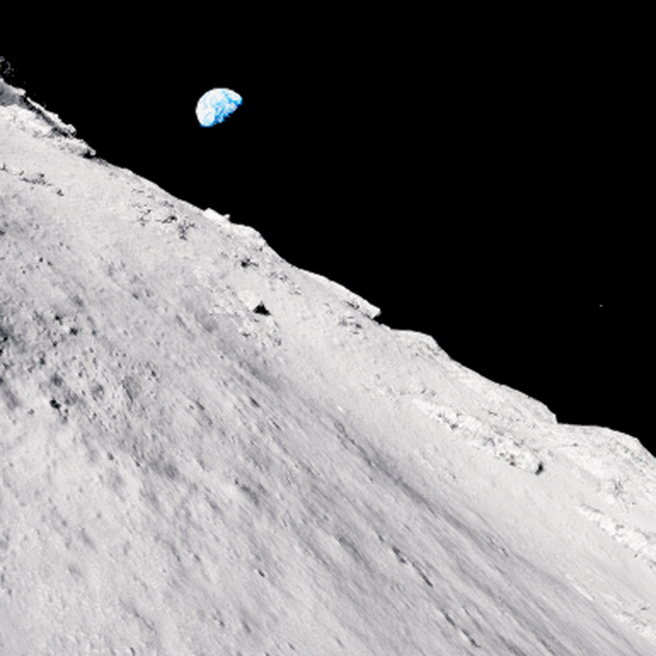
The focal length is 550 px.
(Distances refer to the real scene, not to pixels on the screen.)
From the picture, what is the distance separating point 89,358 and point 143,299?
14154 millimetres

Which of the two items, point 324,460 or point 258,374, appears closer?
point 324,460

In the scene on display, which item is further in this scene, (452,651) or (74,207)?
(74,207)

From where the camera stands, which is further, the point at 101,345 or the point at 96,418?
the point at 101,345

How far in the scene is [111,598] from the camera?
10.6 metres

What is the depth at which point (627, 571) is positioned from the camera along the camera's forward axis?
137ft

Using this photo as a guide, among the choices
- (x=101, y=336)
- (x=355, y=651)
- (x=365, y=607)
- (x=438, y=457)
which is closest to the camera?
(x=355, y=651)

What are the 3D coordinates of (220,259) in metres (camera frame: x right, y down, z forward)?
(-10.74, -6.72, 53.06)

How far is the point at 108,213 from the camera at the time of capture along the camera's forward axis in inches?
1881

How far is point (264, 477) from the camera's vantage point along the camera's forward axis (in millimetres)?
20467

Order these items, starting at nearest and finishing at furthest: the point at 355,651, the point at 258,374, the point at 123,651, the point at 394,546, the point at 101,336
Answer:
the point at 123,651 → the point at 355,651 → the point at 394,546 → the point at 101,336 → the point at 258,374

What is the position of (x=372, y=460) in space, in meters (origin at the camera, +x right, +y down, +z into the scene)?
(2.62, 8.23, 34.27)

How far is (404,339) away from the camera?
68036mm

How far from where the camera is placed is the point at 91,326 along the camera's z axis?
23.9 meters

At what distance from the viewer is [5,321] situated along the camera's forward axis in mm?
19287

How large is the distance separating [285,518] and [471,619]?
24.5ft

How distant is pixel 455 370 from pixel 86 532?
59734 mm

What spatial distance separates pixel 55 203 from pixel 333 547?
124 ft

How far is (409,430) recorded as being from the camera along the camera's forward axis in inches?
1820

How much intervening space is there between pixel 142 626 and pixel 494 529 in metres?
31.2

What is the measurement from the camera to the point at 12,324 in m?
19.4

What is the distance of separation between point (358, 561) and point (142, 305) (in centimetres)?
2093

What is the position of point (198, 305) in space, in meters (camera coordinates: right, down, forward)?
(-10.23, -1.72, 41.93)
